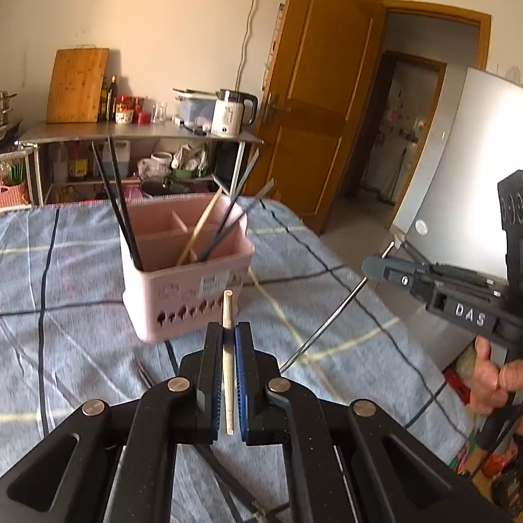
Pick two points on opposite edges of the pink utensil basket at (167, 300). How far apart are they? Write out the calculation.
Actual size ≈ 17.4 cm
Edges: (182, 196), (193, 330)
Size in pixels = sqrt((193 - 182)^2 + (330 - 196)^2) = 134 px
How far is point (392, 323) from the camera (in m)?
0.417
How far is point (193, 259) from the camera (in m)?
0.320
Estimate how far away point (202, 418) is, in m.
0.071
